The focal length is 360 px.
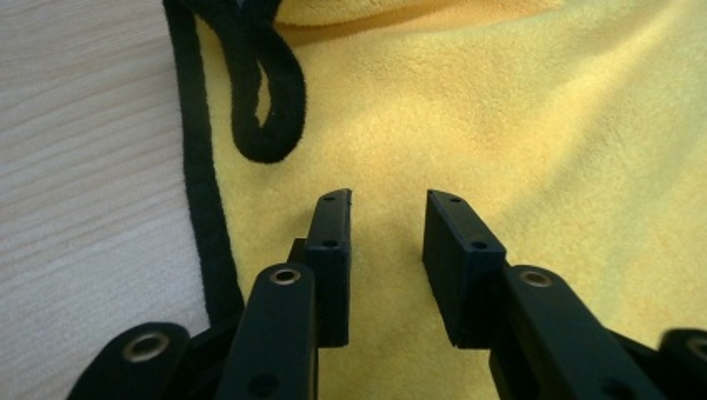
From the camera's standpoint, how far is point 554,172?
4.62 inches

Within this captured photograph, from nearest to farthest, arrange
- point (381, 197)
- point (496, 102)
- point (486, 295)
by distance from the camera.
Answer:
point (486, 295) < point (381, 197) < point (496, 102)

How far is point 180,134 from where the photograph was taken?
0.432ft

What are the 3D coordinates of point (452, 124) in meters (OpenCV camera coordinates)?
(0.035, -0.027, 0.128)

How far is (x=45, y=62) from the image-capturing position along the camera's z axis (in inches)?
5.61

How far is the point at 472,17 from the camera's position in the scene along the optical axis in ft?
0.547

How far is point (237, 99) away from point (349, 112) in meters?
0.037

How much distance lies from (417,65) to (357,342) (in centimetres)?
10.2

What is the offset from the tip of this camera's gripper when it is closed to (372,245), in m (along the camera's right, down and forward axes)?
(-0.005, 0.010, -0.014)

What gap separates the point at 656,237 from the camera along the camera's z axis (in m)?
0.107

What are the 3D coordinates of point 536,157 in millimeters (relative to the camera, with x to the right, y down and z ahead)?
(62, -15, 122)

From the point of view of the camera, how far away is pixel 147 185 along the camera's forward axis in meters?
0.121

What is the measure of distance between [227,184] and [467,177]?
0.073 metres

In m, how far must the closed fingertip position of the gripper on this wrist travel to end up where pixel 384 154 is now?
0.017

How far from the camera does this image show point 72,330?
9.9 cm

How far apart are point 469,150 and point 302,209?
0.060 meters

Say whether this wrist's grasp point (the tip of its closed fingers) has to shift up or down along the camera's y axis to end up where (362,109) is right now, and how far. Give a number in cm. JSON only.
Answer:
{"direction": "up", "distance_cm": 3.4}

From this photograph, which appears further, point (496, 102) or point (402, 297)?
point (496, 102)

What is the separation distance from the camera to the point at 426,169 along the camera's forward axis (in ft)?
0.372

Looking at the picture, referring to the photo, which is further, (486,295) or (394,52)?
(394,52)

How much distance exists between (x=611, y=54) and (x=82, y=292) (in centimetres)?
22.9

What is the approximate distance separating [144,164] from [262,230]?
0.193ft

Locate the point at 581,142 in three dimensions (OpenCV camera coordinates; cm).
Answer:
(8.0, -2.0, 12.7)

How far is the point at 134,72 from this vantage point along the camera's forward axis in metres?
0.144

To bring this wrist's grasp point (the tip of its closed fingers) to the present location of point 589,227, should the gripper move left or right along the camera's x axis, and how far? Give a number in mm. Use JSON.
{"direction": "right", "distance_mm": 59}

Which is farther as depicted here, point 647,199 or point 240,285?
point 647,199

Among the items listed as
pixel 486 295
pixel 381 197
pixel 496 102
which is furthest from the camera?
pixel 496 102
